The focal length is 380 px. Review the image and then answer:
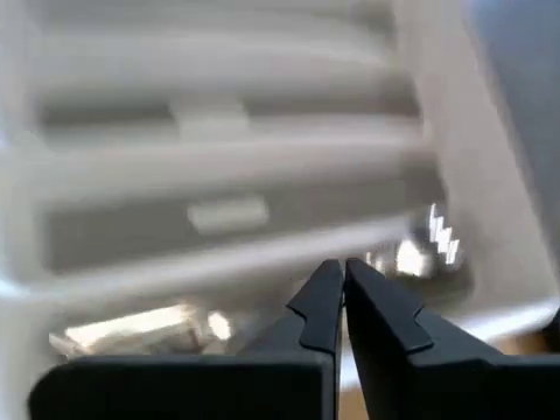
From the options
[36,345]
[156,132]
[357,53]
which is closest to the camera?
[36,345]

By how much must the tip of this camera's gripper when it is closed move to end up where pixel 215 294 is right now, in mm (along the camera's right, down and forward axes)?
(-50, 22, 80)

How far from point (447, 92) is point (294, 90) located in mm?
100

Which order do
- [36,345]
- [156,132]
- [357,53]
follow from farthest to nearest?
[357,53] > [156,132] > [36,345]

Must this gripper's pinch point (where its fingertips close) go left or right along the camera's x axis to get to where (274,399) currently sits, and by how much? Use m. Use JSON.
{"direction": "left", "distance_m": 0.020}

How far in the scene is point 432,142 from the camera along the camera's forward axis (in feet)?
0.788

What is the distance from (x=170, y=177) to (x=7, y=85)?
0.088 meters

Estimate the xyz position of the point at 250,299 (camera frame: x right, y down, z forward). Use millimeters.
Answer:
(-14, 44, 190)

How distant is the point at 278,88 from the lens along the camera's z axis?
0.741ft

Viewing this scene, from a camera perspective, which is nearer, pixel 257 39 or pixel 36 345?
pixel 36 345

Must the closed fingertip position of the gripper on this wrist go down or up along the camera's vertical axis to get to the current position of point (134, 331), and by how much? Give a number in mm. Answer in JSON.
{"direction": "down", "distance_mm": 36}

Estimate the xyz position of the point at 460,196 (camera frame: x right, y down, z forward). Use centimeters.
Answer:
(11.3, -0.8, 22.7)

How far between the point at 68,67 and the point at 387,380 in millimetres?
213

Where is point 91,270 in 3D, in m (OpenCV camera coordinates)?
(-0.086, 0.028, 0.180)

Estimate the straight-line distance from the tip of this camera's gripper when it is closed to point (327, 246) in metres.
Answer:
0.098

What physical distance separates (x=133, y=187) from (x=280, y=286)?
8.9 cm

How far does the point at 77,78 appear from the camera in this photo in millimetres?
201

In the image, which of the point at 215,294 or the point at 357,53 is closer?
the point at 215,294

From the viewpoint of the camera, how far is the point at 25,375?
0.165 metres

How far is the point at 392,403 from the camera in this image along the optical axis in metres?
0.065

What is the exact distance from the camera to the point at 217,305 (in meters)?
0.186

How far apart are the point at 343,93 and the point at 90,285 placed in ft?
0.574

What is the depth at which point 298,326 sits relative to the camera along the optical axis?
6.5 cm

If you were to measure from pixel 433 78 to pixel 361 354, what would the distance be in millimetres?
216

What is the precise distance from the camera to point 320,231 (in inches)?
8.16

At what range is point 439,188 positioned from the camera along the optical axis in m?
0.232
